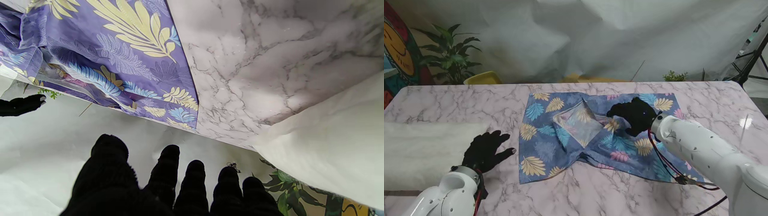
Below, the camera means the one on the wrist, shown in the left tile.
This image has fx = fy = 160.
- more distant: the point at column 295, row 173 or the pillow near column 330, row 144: The point at column 295, row 173.
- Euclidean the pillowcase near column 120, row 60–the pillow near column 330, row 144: 26 centimeters.
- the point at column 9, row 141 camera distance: 70 centimeters.
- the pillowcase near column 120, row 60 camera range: 24 centimeters.
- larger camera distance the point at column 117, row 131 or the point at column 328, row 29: The point at column 117, row 131.
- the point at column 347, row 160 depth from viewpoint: 12 centimeters.
